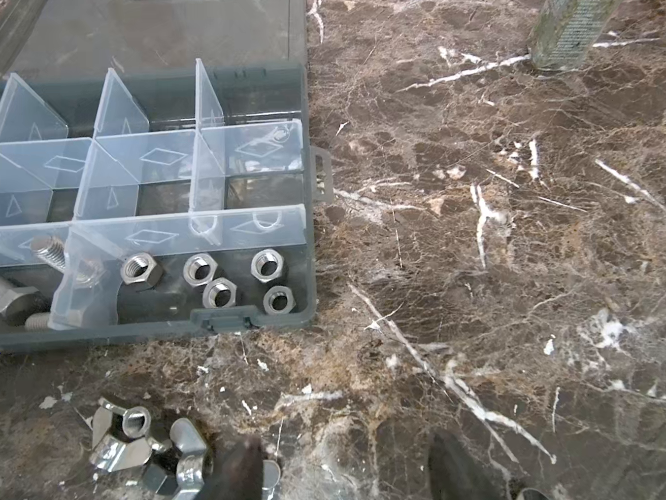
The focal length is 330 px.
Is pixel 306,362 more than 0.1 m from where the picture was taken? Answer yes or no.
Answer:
yes
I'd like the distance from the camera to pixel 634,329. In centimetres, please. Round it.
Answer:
About 23 cm.
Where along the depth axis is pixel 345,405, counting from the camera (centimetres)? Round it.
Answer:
It's 22 cm away.
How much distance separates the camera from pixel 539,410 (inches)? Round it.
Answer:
8 in from the camera.
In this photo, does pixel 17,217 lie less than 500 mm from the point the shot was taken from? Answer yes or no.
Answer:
yes
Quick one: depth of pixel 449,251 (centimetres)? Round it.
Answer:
26 cm or so.
